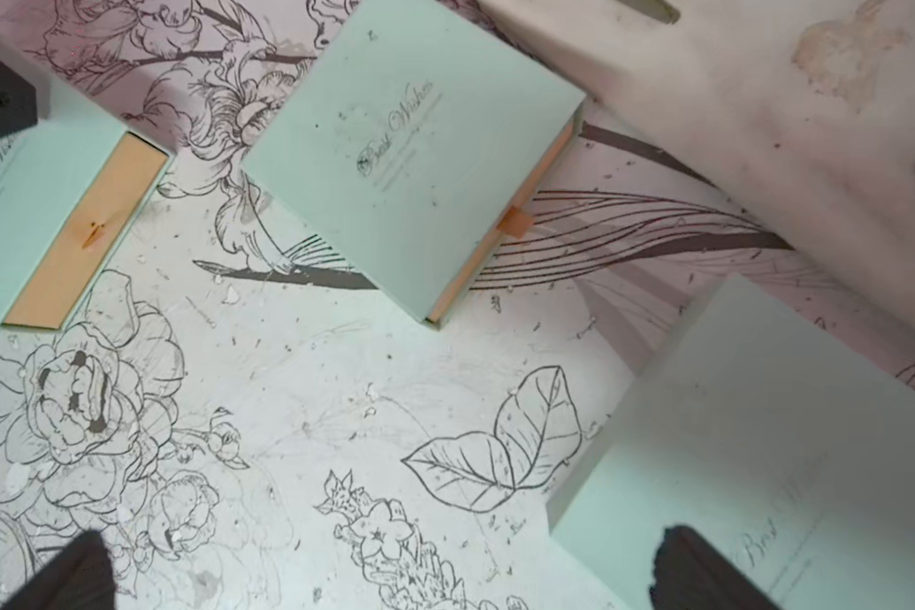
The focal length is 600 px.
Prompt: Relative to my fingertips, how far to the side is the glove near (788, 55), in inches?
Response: 5.6 inches right, approximately.

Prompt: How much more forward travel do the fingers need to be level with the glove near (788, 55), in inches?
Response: About 6.0 inches along the axis.

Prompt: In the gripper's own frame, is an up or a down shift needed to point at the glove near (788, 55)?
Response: It's up in the gripper's frame.

